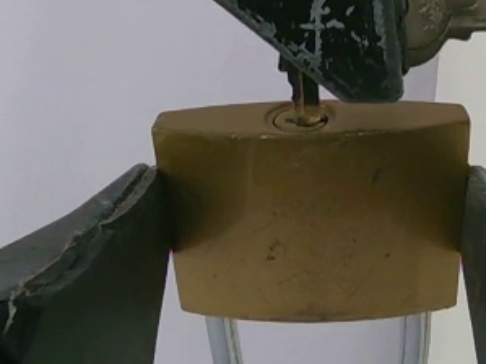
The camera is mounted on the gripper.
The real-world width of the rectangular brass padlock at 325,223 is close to 6.2 centimetres.
